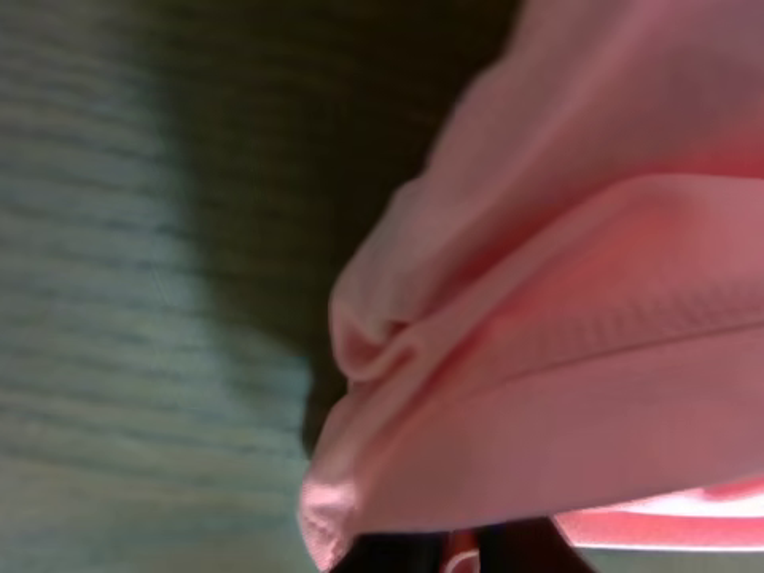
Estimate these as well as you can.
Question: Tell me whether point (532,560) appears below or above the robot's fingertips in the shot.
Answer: Below.

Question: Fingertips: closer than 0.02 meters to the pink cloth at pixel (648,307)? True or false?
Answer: False.

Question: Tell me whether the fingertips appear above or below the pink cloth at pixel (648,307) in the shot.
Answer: Below.

